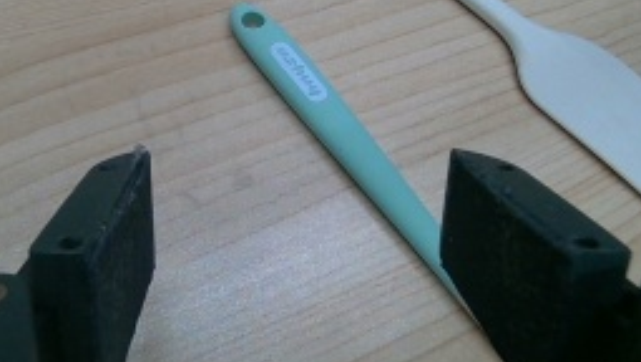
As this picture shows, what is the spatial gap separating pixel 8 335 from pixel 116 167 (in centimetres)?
3.9

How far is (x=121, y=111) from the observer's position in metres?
0.16

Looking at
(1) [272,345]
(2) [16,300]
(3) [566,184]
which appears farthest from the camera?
(3) [566,184]

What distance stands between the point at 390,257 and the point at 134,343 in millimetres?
72

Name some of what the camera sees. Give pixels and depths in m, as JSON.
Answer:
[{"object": "teal spatula", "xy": [589, 94], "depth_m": 0.198}, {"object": "pastry brush", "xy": [312, 94], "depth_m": 0.165}]

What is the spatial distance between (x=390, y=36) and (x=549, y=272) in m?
0.13

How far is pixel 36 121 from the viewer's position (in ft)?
0.49

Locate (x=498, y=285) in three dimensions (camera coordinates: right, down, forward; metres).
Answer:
(0.027, 0.016, 0.091)

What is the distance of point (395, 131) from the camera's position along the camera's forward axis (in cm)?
17.6

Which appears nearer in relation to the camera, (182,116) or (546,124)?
(182,116)

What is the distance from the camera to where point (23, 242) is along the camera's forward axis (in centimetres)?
13.4

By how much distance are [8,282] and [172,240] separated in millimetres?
81

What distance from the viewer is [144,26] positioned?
0.17 meters

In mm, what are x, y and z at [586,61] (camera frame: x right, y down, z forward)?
(92, -42, 204)

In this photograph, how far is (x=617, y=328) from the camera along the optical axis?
76mm

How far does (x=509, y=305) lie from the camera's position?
8.8 cm

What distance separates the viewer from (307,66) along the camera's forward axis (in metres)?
0.17

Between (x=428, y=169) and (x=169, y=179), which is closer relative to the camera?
(x=169, y=179)
